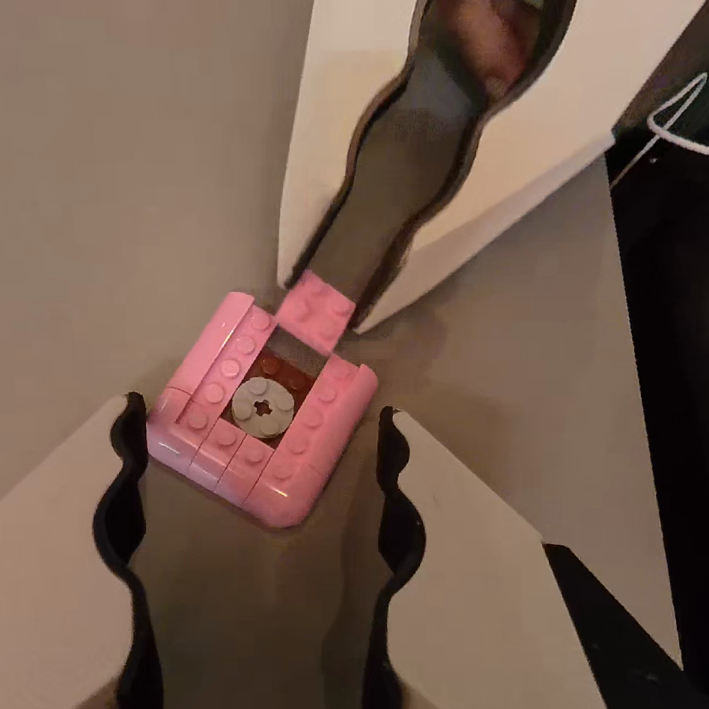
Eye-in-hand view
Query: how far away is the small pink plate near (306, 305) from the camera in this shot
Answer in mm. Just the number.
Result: 153
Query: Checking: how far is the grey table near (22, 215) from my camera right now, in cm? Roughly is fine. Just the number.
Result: 16
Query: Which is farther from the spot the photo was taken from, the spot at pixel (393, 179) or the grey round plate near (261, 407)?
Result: spot at pixel (393, 179)
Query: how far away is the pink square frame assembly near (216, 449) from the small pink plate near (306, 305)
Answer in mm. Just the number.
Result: 42
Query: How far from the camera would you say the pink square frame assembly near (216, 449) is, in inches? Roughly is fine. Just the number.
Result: 5
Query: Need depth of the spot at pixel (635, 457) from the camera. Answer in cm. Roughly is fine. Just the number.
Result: 19
